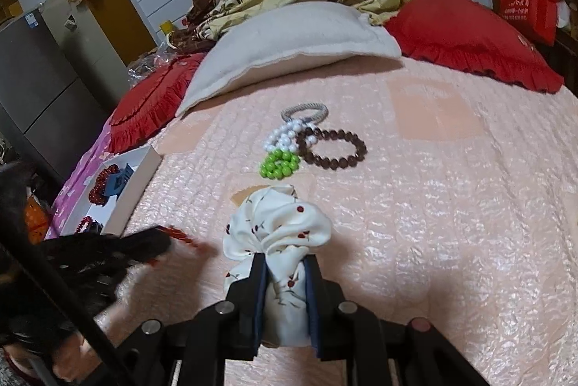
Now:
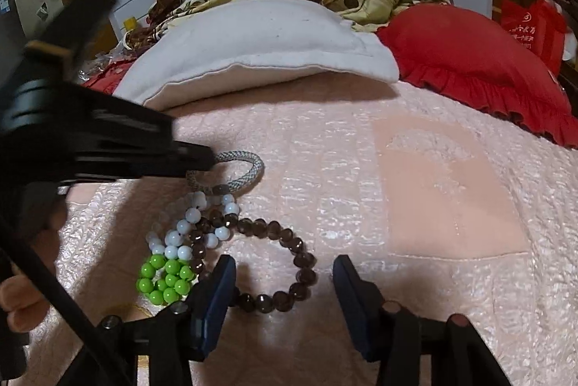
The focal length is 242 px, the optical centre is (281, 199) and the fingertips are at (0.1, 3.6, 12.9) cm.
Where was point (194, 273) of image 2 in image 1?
[300, 157]
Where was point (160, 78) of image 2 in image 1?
[241, 64]
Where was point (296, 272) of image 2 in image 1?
[355, 150]
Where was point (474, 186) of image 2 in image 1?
[450, 109]
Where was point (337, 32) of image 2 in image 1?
[359, 28]
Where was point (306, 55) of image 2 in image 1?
[343, 45]
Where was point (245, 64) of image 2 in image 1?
[305, 53]
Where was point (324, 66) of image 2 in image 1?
[355, 52]
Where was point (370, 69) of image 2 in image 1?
[383, 52]
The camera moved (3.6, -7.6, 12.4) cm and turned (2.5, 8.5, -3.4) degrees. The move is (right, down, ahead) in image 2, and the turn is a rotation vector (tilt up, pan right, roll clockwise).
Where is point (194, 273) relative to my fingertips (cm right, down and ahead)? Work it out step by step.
Match in image 1: (300, 157)
Lens distortion: small
Without the rotation = (300, 157) rotated by (-2.5, -8.5, 3.4) degrees = (266, 168)
Disparity in y = 168 - 273 = -105 px
Pixels from centre = 168 - 199 = -31 px
Depth = (focal length * move down - pixels from centre * move ahead) / disparity = (242 * (-7.6) - (-31) * 12.4) / (-105) = (-1839.2 - (-384.4)) / (-105) = -1454.8 / (-105) = 13.9 cm
Right of the camera: about -5.4 cm
Down from the camera: about 4.7 cm
Offset = (right, down, depth) - fingertips = (-5.4, 4.7, 13.9) - (0.1, 3.6, 12.9) = (-5.5, 1.1, 1.0) cm
Would closing now pinch that exact spot? no
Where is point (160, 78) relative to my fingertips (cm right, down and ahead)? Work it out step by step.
Match in image 1: (241, 64)
Lens distortion: too large to triangulate
Depth: about 23.8 cm
Right of the camera: about -14.5 cm
Down from the camera: about -14.4 cm
Offset = (right, down, depth) - fingertips = (-14.5, -14.4, 23.8) - (0.1, 3.6, 12.9) = (-14.6, -18.0, 10.9) cm
Would closing now pinch that exact spot? no
